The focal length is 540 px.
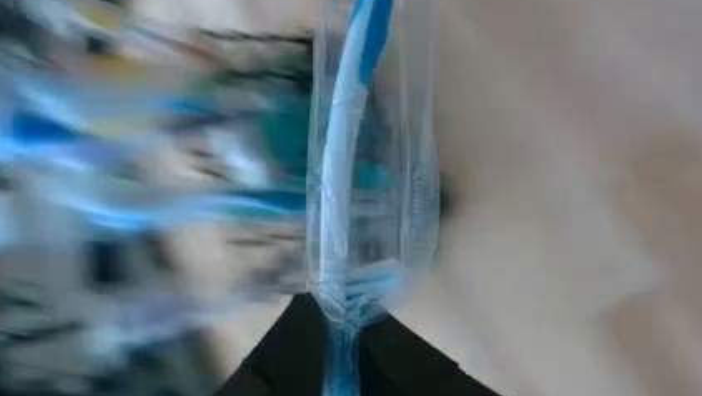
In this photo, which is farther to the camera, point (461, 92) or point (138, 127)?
point (461, 92)

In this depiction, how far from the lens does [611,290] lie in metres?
0.284

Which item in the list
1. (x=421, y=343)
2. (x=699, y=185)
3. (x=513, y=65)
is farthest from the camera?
(x=513, y=65)

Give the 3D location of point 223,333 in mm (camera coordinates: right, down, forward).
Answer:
(-130, 138, 530)

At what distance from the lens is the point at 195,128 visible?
285mm

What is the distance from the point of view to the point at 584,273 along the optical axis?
0.293 m

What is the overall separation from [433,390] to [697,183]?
0.237 m

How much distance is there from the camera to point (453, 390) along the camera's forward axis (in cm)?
6.9

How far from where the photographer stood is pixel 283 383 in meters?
0.067

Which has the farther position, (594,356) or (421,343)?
(594,356)

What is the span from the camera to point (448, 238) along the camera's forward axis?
1.148ft

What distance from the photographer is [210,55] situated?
30.9cm

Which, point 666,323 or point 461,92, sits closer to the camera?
point 666,323

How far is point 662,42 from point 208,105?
218 millimetres

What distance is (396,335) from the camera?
87 mm

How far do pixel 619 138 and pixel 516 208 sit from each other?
0.209 ft

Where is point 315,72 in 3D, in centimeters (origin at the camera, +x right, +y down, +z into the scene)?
(-2.4, -7.9, 34.3)

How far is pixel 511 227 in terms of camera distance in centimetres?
32.0

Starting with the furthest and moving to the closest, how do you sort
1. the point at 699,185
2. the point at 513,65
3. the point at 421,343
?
1. the point at 513,65
2. the point at 699,185
3. the point at 421,343

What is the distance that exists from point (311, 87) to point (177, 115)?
0.088 meters

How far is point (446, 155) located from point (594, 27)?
0.344ft

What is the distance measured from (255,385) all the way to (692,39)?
0.861ft

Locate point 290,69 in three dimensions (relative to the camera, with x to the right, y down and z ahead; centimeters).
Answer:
(-3.8, -7.9, 33.3)
